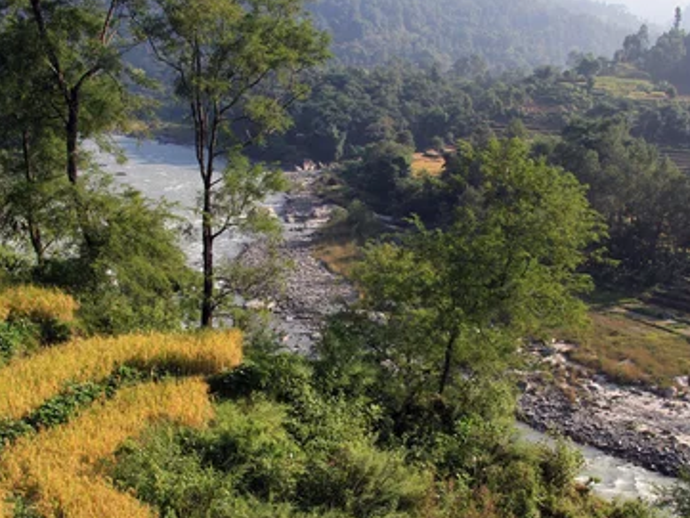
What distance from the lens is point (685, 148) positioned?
76.9 metres

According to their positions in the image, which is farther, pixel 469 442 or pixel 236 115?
pixel 236 115

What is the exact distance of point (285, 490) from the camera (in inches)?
326

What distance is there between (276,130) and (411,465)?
8.31m

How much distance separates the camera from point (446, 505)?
32.7ft

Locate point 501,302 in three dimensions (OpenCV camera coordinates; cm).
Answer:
(351, 100, 1429)

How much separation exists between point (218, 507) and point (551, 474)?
9.41 m

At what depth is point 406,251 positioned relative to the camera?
1655cm

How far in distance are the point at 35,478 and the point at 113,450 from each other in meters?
1.05

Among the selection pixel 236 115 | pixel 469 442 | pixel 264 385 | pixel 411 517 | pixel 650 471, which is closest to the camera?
pixel 411 517

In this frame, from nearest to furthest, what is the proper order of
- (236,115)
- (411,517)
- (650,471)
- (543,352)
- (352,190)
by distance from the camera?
(411,517) → (236,115) → (650,471) → (543,352) → (352,190)

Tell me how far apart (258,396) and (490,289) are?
6259 mm

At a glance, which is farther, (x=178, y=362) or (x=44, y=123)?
(x=44, y=123)

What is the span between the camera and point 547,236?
14.1 metres

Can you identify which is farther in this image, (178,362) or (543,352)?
(543,352)

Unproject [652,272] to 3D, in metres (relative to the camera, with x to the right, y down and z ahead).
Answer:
(21.46, 0.97, 44.46)

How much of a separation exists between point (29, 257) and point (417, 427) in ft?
32.5

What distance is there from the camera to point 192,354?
36.1 ft

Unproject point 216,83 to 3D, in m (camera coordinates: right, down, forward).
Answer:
(-2.66, -3.64, 13.69)

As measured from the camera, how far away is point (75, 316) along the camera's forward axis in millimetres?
12253

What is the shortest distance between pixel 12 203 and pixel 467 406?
418 inches

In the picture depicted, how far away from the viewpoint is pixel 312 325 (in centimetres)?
3613

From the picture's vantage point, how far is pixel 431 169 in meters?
75.9
